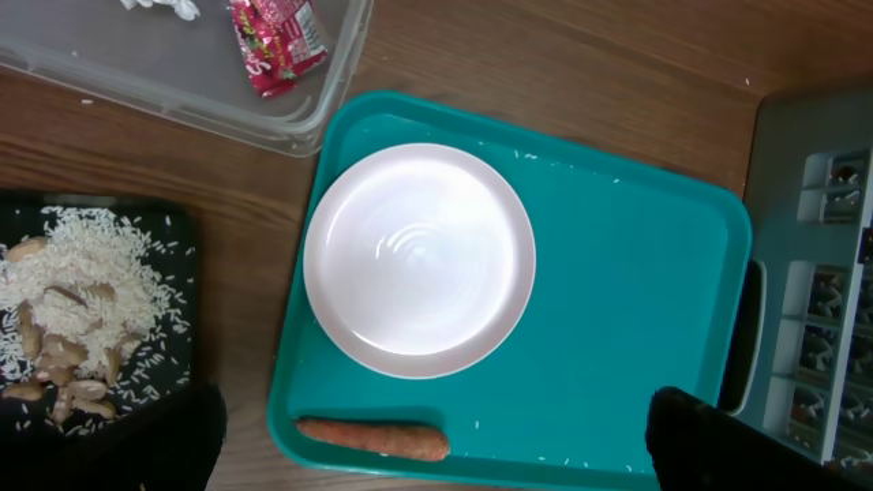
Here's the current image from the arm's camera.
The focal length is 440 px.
From the jaws, how far left or right is the tray near [622, 332]? -> Right by 17.6 cm.
What's the distance from the claw tips to the white plate near [419, 257]? -> 27.2 cm.
Please tell me the depth of the tray near [622, 332] as seen from the camera. -> 42.1 cm.
